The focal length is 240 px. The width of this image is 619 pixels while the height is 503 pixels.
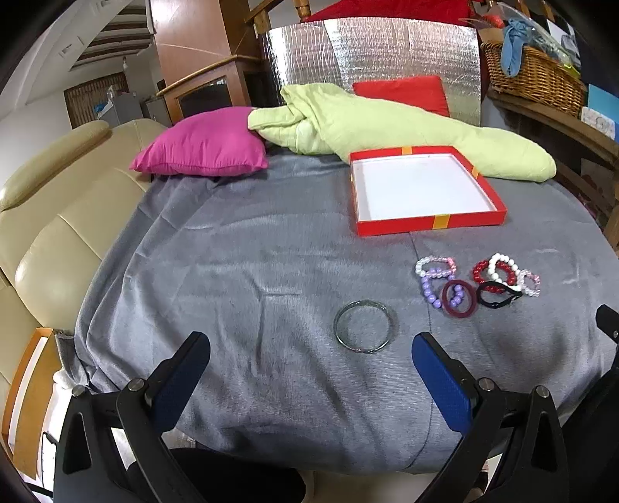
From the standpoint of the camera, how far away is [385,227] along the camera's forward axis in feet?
1.11

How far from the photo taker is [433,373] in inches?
3.23

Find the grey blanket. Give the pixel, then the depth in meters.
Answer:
(232, 271), 0.344 meters

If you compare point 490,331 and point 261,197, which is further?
point 261,197

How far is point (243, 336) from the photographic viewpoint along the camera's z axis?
0.26 metres

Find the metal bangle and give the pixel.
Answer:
(365, 326)

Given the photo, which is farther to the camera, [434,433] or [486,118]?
[486,118]

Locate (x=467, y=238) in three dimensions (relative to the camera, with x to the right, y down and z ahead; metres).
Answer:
(0.240, -0.041, 0.302)

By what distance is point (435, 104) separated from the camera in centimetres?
73.3

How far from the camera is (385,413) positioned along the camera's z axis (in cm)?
18.3

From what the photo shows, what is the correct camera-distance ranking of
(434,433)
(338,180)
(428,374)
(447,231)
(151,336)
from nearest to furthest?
(428,374) → (434,433) → (151,336) → (447,231) → (338,180)

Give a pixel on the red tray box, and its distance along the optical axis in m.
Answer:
(430, 223), 0.324 m

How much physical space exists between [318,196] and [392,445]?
433mm

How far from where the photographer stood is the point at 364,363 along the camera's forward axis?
216 millimetres

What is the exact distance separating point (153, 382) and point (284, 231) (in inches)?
13.48

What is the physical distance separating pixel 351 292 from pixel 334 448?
178 mm

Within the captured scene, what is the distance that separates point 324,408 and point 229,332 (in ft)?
0.47

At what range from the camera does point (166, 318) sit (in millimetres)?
300

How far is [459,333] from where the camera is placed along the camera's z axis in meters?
0.21

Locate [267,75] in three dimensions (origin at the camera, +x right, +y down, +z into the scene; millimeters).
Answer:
(-202, -913, 860)
